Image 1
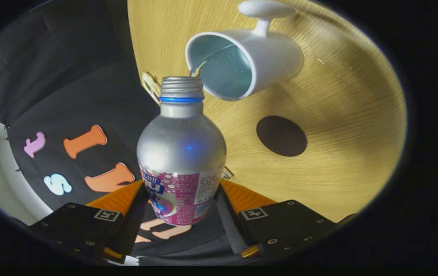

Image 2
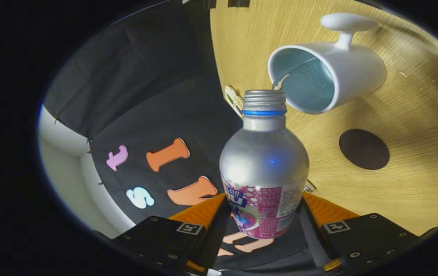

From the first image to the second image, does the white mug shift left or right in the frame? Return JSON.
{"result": "right"}
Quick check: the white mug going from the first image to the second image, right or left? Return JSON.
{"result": "right"}
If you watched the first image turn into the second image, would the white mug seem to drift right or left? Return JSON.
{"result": "right"}
